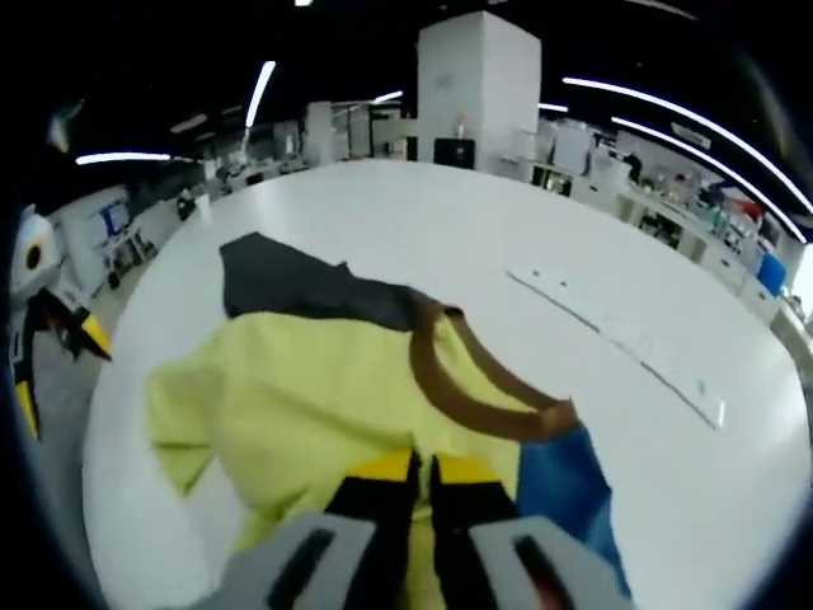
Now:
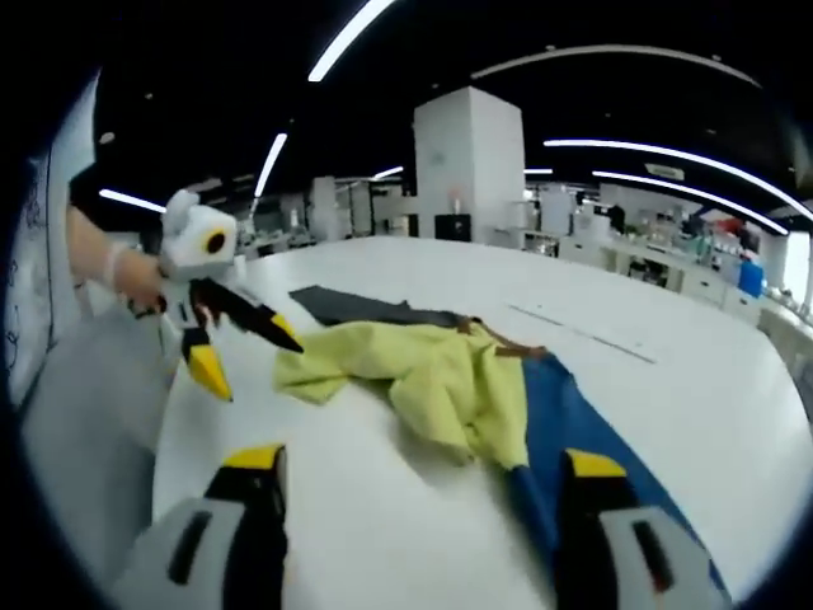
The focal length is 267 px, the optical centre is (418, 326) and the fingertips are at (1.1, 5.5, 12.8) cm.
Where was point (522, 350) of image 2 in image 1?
[530, 410]
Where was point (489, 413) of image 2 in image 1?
out of view
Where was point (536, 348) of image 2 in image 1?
[557, 407]
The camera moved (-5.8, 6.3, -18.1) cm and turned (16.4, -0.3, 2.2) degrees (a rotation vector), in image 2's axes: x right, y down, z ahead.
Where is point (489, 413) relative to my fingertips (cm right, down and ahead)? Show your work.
In image 1: out of view, so can't triangulate
Depth by eye ≈ 20.0 cm
Right of the camera ≈ 5.7 cm
Down from the camera ≈ 6.9 cm
From the fingertips = (right, down, depth) − fingertips = (5.7, 6.9, 20.0) − (1.1, 5.5, 12.8) = (4.6, 1.4, 7.2) cm
Would closing now pinch that exact spot? no
